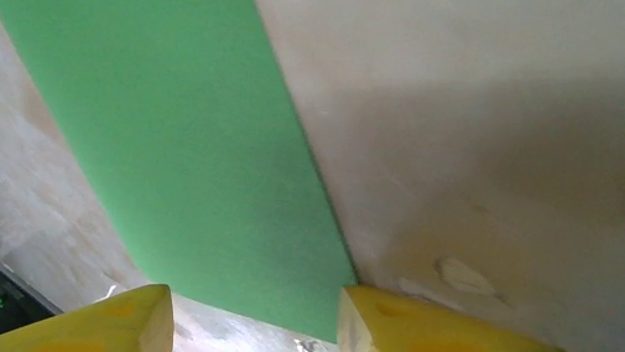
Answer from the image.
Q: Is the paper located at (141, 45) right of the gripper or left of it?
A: Left.
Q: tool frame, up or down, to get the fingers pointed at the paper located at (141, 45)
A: Up.
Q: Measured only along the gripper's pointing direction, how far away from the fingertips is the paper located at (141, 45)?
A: Approximately 0.027 m.
